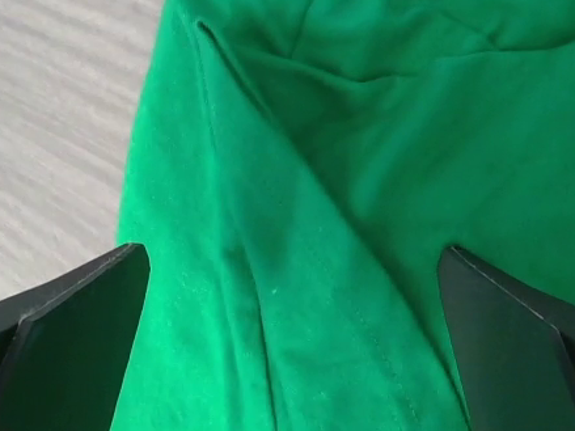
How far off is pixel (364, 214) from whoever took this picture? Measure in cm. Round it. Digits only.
15
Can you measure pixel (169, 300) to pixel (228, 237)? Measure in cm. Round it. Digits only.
4
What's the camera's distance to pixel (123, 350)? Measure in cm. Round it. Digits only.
13
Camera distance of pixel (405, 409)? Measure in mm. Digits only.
158
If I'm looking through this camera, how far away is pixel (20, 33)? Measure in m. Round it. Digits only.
0.22
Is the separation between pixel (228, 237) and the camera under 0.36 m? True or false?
True
